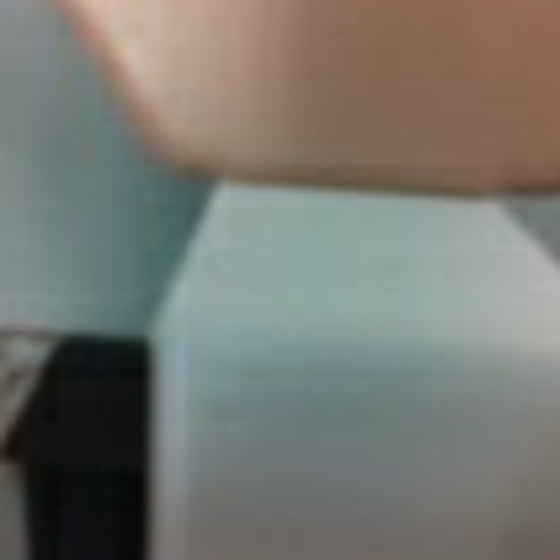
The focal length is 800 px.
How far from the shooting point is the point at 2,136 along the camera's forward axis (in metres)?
0.243

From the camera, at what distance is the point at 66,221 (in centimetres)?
25.5

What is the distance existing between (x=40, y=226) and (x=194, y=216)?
0.047m

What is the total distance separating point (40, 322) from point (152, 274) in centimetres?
4.0

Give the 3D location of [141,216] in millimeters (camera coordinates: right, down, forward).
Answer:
(-43, -20, 256)

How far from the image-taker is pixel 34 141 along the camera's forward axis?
0.244 meters

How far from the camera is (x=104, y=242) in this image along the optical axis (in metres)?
0.258

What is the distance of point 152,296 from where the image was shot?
266mm

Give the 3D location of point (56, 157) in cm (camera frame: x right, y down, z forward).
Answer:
(-6.6, -3.6, 24.7)

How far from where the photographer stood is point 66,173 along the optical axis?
24.9cm

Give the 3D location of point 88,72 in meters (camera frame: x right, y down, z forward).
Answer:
(-0.055, -0.060, 0.239)

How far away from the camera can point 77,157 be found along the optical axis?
0.812ft

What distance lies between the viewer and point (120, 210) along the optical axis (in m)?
0.255

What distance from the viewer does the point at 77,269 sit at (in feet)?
0.855
